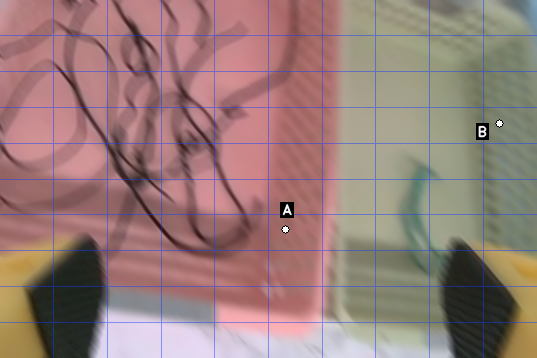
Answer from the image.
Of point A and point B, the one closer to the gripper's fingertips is point A.
